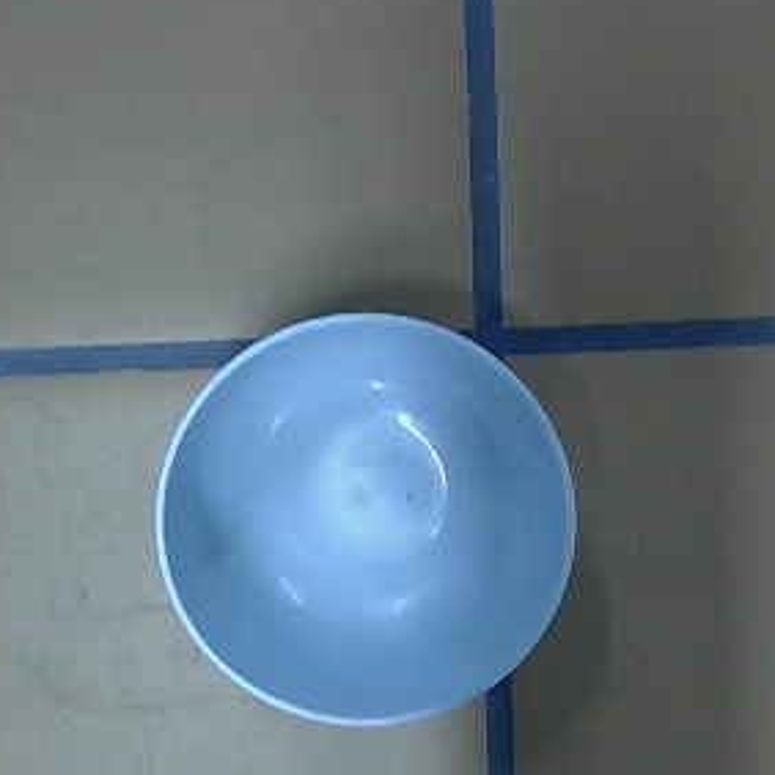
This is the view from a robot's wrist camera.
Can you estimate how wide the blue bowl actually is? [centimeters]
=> ~13.8 cm
